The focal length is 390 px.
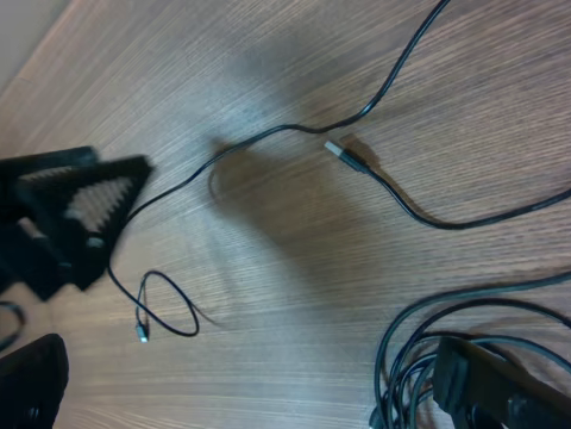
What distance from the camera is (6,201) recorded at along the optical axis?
0.213 m

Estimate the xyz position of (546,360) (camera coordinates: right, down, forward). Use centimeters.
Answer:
(14.5, 8.1, 22.4)

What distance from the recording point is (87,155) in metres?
0.292

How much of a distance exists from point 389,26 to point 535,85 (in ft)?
0.289

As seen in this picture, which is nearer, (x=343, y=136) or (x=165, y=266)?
(x=343, y=136)

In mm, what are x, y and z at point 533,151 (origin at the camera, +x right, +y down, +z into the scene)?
(131, -33, 212)

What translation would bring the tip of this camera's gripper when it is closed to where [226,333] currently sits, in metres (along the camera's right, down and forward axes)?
(-0.049, 0.077, 0.267)

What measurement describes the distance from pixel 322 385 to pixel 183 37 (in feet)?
1.042

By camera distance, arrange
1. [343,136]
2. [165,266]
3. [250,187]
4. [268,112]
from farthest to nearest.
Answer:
[165,266], [250,187], [268,112], [343,136]

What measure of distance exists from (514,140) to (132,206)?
0.724 feet

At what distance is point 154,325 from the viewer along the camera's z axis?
1.400 ft

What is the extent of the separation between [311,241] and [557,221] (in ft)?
0.493

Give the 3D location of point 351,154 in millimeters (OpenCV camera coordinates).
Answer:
(45, -41, 267)

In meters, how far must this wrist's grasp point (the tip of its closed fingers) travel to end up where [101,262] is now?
0.154

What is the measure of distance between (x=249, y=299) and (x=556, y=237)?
225 millimetres

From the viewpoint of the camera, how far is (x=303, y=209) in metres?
0.295

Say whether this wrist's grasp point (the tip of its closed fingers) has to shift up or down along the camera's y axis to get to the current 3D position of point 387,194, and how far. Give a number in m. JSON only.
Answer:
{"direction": "up", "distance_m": 0.047}

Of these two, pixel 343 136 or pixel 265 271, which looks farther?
pixel 265 271

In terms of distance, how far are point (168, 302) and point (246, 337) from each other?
10.8cm

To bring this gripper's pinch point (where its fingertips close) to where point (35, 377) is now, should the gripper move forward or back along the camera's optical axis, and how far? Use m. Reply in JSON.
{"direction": "back", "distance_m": 0.018}

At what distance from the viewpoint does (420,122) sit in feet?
0.788

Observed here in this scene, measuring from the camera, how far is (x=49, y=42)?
0.462 meters

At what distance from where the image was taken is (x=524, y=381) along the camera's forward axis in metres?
0.072

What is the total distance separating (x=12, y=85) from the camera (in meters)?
0.538

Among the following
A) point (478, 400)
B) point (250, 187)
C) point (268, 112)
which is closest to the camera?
point (478, 400)

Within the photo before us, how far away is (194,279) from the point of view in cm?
37.6

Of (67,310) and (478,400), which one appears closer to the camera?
(478,400)
